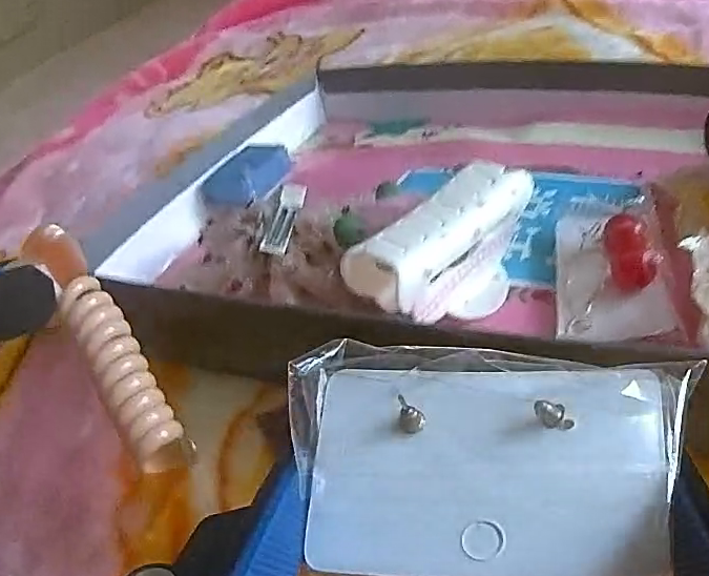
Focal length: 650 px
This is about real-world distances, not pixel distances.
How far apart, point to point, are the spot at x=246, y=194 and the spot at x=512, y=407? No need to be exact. The real-world distance between the spot at x=246, y=194 and the spot at x=512, y=407 is approximately 24 centimetres.
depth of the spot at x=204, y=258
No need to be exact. The distance between the lens and the spot at x=204, y=258 is 26 centimetres.
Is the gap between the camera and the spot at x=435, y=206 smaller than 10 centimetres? no
